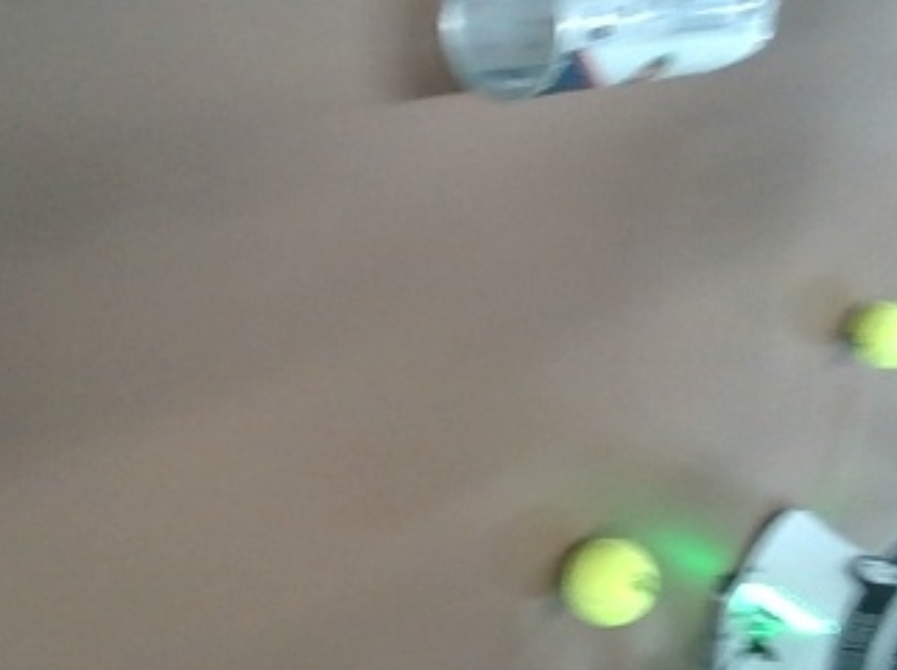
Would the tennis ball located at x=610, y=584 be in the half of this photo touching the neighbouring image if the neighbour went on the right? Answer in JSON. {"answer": "yes"}
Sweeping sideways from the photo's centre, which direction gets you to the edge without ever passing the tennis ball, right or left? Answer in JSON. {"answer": "left"}
